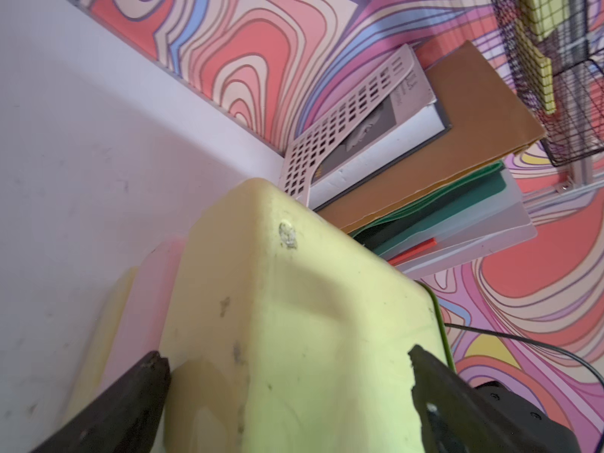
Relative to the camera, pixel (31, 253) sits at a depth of 20 cm.
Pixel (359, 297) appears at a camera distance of 13 cm.
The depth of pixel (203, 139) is 39 cm.
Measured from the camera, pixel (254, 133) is 52 cm away.
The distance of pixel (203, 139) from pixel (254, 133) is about 15 cm.
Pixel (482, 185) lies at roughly 29 cm from the camera.
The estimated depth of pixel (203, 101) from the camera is 42 cm.
